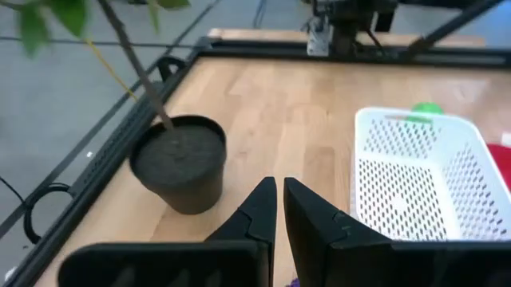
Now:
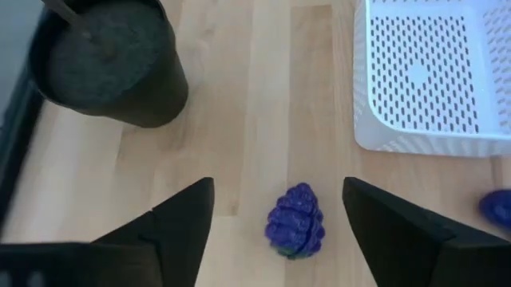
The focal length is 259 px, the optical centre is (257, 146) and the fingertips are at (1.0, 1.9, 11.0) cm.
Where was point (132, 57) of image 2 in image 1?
[196, 161]
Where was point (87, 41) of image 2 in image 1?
[173, 146]
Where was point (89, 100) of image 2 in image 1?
[159, 183]
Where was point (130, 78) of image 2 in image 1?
[192, 174]
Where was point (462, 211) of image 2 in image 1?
out of view
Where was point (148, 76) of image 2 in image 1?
[204, 175]
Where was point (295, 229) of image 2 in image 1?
out of view
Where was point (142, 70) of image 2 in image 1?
[201, 170]
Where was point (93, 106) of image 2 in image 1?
[161, 187]
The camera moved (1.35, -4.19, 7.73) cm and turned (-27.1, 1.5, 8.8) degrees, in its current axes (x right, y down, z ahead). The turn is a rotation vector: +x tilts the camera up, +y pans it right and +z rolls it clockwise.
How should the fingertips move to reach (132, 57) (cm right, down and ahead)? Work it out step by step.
Match in image 1: (196, 161)
Lens distortion: small
Corrected for the turn = (196, 161) rotated by (27.1, -1.5, -8.8) degrees = (177, 43)
Disparity in x = 177 - 132 = 45 px
Pixels from centre = 177 - 257 = -80 px
Depth = (focal length * move right - pixels from centre * move ahead) / disparity = (259 * 1.35 - (-80) * 7.73) / 45 = (349.65 - (-618.4)) / 45 = 968.05 / 45 = 21.5 cm
Right of the camera = (x - centre x) * depth / focal length = (132 - 257) * 21.5 / 259 = -10.4 cm
Down from the camera = (y - centre y) * depth / focal length = (57 - 146) * 21.5 / 259 = -7.4 cm
From the fingertips = (right, down, depth) - fingertips = (-10.4, -7.4, 21.5) - (1.0, 1.9, 11.0) = (-11.4, -9.3, 10.5) cm
Between the fingers? no
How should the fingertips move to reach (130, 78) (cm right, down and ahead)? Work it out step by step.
Match in image 1: (192, 174)
Lens distortion: small
Corrected for the turn = (192, 174) rotated by (27.1, -1.5, -8.8) degrees = (176, 59)
Disparity in x = 176 - 130 = 46 px
Pixels from centre = 176 - 257 = -81 px
Depth = (focal length * move right - pixels from centre * move ahead) / disparity = (259 * 1.35 - (-81) * 7.73) / 46 = (349.65 - (-626.13)) / 46 = 975.78 / 46 = 21.2 cm
Right of the camera = (x - centre x) * depth / focal length = (130 - 257) * 21.2 / 259 = -10.4 cm
Down from the camera = (y - centre y) * depth / focal length = (78 - 146) * 21.2 / 259 = -5.6 cm
From the fingertips = (right, down, depth) - fingertips = (-10.4, -5.6, 21.2) - (1.0, 1.9, 11.0) = (-11.4, -7.5, 10.2) cm
Between the fingers? no
